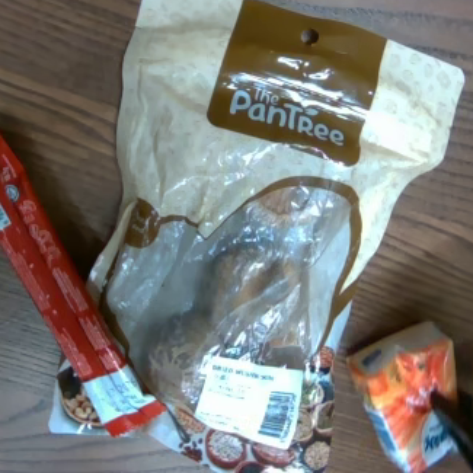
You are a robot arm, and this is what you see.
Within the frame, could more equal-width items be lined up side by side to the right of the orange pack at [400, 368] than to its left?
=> no
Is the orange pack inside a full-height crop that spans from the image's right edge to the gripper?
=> yes
